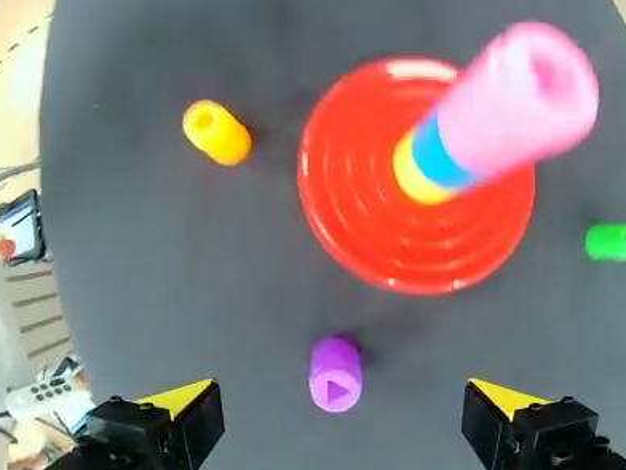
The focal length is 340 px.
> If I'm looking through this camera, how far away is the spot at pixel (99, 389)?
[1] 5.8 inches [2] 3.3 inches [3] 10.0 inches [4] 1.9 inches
[3]
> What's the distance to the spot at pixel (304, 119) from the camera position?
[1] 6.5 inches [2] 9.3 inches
[2]
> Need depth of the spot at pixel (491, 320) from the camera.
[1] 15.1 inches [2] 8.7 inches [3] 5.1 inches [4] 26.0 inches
[2]
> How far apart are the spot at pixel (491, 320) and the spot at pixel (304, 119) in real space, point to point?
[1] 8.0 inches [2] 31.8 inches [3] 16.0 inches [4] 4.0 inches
[1]
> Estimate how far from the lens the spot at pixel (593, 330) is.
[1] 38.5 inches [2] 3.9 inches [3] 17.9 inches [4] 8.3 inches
[4]
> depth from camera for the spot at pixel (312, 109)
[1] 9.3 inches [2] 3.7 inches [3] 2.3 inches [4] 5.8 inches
[1]
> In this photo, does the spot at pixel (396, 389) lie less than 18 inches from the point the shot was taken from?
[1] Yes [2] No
[1]
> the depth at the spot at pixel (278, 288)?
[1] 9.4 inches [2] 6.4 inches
[1]
